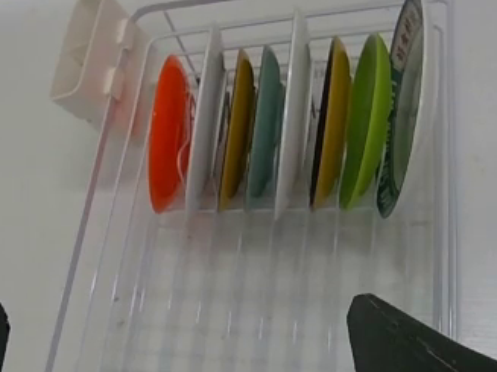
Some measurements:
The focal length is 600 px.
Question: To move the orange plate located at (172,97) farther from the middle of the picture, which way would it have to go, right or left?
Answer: Left.

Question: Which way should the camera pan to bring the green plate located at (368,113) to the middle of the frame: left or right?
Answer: Right.

